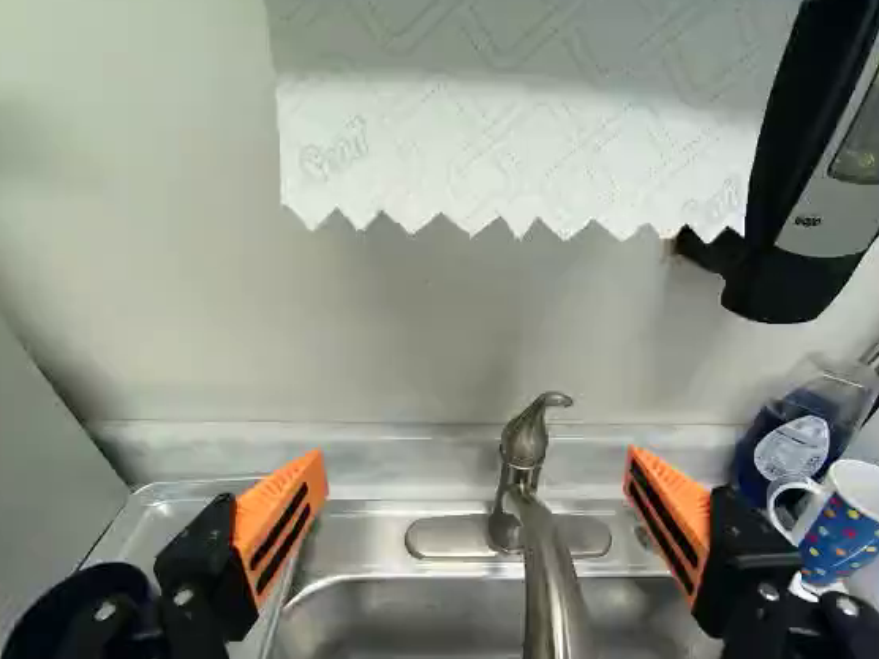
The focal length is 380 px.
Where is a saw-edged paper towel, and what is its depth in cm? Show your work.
Pixel: (563, 103)
Opposite edges: (277, 107), (764, 107)
Apparent size = 764 - 277 = 487 px
True size: about 20.0 cm
Distance from the camera = focal length * true size / apparent size = 380 * 20.0 / 487 = 15.6 cm
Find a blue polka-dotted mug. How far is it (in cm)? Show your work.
Pixel: (862, 509)
Opposite edges: (826, 473), (873, 558)
Apparent size = sqrt((873 - 826)^2 + (558 - 473)^2) = 97 px
True size: about 9.7 cm
Distance from the camera = focal length * true size / apparent size = 380 * 9.7 / 97 = 38.0 cm
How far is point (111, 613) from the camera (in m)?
0.099
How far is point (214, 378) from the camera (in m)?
0.456
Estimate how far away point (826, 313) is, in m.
0.436
